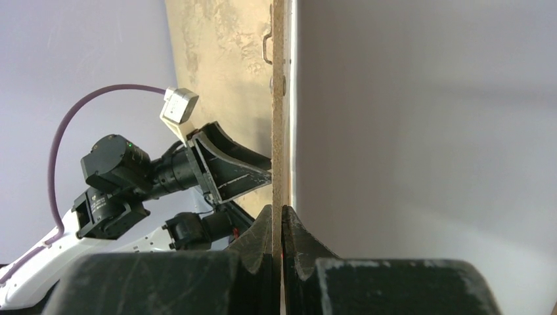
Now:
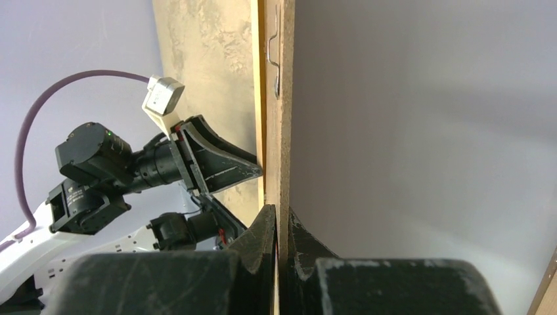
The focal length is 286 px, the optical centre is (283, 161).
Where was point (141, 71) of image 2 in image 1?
[156, 78]
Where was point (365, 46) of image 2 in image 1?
[389, 44]
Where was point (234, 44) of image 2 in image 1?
[252, 45]
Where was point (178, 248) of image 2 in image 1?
[193, 247]
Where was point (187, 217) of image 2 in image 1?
[202, 217]
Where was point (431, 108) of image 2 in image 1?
[457, 102]
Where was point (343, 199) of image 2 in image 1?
[365, 193]
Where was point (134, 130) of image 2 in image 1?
[147, 132]
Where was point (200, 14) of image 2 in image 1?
[216, 17]
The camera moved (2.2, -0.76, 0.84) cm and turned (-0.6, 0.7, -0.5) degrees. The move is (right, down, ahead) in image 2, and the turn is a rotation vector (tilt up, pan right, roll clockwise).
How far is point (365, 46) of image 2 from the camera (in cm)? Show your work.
In image 1: (389, 44)
Lens distortion: small
Corrected for the turn = (389, 44) rotated by (0.6, -0.7, 0.5) degrees = (387, 42)
Parallax in x = 387 - 365 = 22 px
Pixels from centre = 387 - 283 = 104 px
Depth = (focal length × move right - pixels from centre × move ahead) / parallax = (286 × 2.2 - 104 × 0.84) / 22 = (629.2 - 87.36) / 22 = 541.84 / 22 = 24.6 cm
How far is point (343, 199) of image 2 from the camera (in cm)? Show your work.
In image 1: (365, 193)
Lens distortion: small
Corrected for the turn = (365, 193) rotated by (0.6, -0.7, 0.5) degrees = (361, 191)
Parallax in x = 361 - 343 = 18 px
Pixels from centre = 361 - 283 = 78 px
Depth = (focal length × move right - pixels from centre × move ahead) / parallax = (286 × 2.2 - 78 × 0.84) / 18 = (629.2 - 65.52) / 18 = 563.68 / 18 = 31.3 cm
